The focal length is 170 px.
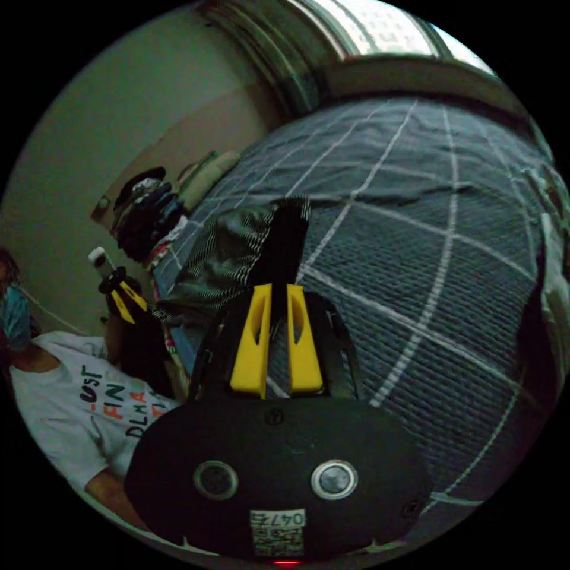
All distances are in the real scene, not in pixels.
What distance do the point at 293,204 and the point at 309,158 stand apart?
45.8 centimetres

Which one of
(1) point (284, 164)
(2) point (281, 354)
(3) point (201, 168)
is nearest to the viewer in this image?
(2) point (281, 354)

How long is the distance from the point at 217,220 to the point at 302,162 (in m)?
0.515

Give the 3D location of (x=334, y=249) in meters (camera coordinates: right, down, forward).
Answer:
(0.120, -0.099, 0.390)

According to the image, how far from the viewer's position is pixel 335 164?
558mm

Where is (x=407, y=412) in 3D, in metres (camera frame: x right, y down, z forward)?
(0.198, 0.200, 0.183)

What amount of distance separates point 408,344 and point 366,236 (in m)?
0.260

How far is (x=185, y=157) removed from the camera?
1409mm

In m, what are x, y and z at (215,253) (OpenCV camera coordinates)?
(-0.246, -0.129, 0.552)

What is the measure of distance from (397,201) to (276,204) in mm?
348

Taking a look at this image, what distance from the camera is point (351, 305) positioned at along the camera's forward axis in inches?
12.53

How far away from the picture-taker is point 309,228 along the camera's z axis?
457 mm

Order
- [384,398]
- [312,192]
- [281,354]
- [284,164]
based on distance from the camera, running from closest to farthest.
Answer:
1. [384,398]
2. [281,354]
3. [312,192]
4. [284,164]

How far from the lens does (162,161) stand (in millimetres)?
1269

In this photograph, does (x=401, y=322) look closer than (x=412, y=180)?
Yes

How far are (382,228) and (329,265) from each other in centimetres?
16.4

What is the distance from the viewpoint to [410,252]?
29.6 centimetres

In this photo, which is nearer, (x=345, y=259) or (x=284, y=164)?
(x=345, y=259)

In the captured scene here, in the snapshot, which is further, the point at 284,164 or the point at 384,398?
the point at 284,164

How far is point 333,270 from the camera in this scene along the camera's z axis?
369 millimetres

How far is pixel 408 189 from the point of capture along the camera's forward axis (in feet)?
1.163

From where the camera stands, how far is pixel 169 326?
548 millimetres

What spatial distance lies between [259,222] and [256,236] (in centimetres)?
6.2
